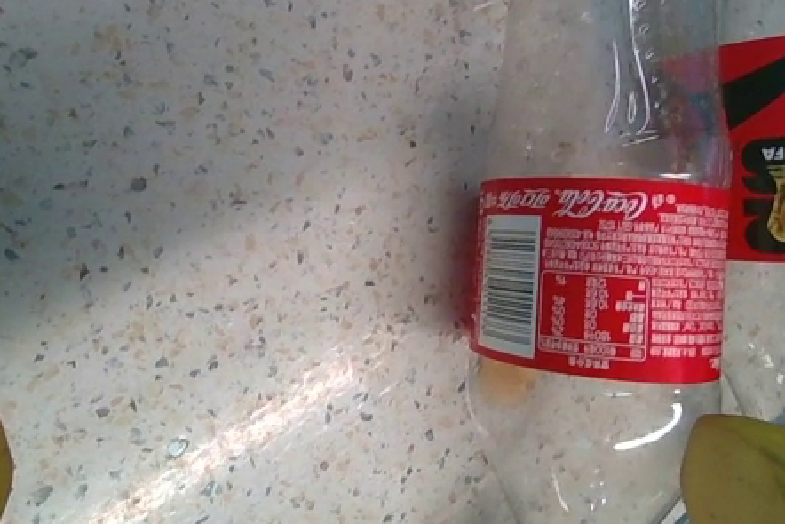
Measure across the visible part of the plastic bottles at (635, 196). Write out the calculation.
True size ≈ 5.8 cm
Endpoints: (480, 190), (727, 201)
Size in pixels = sqrt((727 - 480)^2 + (201 - 190)^2) = 247 px
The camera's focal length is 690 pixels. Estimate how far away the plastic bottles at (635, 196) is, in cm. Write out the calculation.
Distance from the camera = focal length * true size / size in pixels = 690 * 5.8 / 247 = 16.2 cm
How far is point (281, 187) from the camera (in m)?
0.175
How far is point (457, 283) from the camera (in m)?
0.201
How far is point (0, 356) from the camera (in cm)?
14.4
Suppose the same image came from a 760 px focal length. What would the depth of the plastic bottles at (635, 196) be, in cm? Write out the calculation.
Distance from the camera = focal length * true size / size in pixels = 760 * 5.8 / 247 = 17.8 cm
